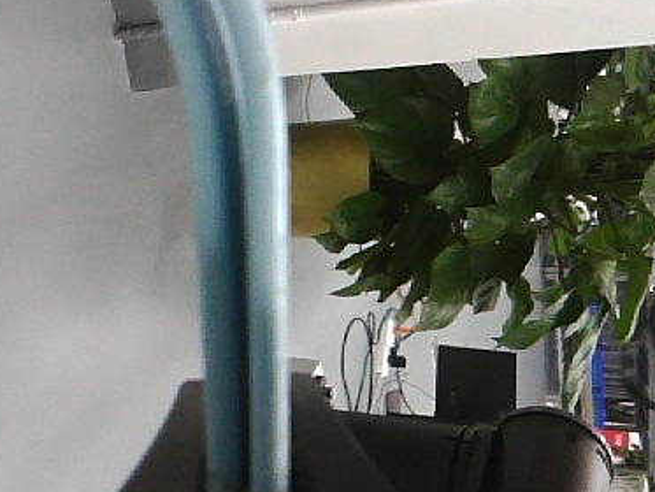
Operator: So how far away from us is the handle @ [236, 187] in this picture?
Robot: 3.3 in
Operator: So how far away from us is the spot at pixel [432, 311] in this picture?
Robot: 67.5 in
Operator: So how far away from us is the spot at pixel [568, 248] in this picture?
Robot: 71.7 in
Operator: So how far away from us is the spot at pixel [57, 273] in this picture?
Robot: 55.4 in
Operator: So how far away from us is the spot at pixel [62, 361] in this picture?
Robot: 55.4 in
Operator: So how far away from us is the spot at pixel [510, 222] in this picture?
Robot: 68.8 in
